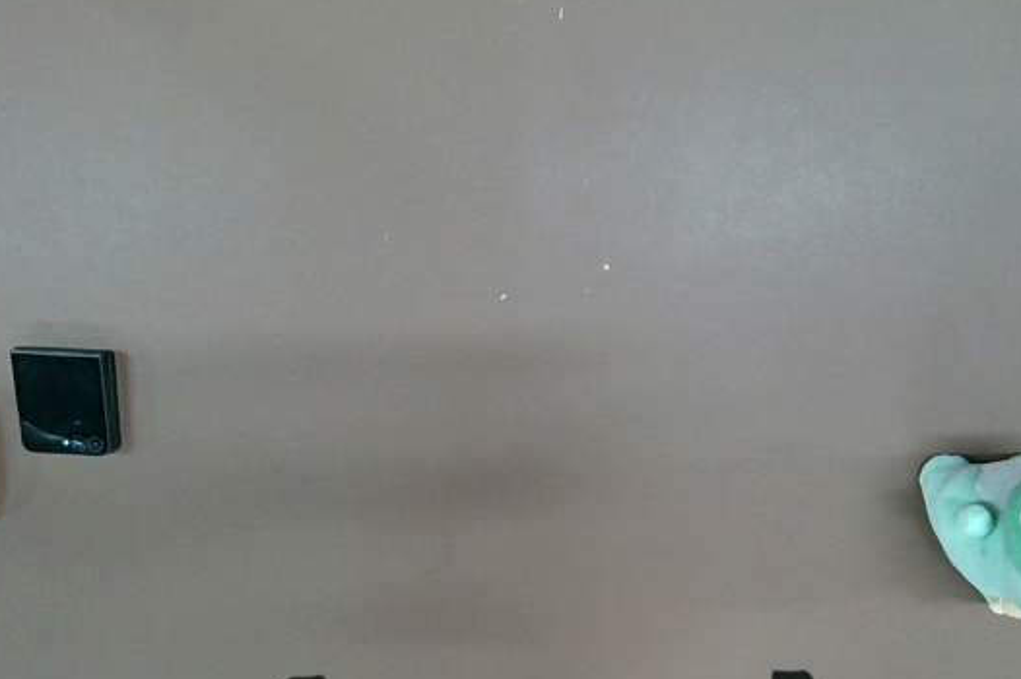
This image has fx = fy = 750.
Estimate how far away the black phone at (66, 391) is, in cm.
60.3
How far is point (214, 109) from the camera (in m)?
0.55
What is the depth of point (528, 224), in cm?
55.6
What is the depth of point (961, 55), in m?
0.52
